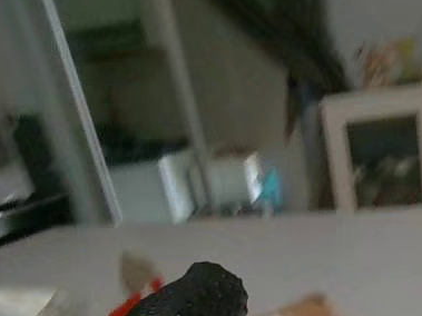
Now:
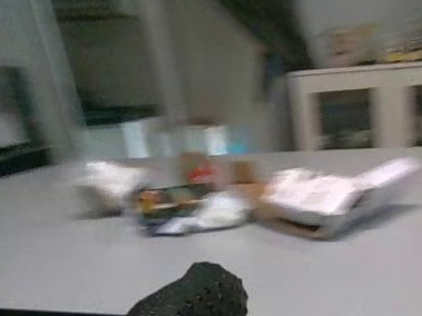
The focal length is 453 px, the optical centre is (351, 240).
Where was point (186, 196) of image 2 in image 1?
out of view
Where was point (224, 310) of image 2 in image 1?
on the gripper
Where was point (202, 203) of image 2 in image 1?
out of view
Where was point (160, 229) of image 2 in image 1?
out of view
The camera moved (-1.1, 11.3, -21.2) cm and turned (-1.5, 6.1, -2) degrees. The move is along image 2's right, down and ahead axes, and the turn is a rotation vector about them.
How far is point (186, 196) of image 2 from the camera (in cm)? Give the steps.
In image 1: out of view, so can't triangulate
Estimated depth ~ 51.7 cm
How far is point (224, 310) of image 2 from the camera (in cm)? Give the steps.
In image 1: it moves with the camera, so can't triangulate
Estimated depth ~ 8.9 cm
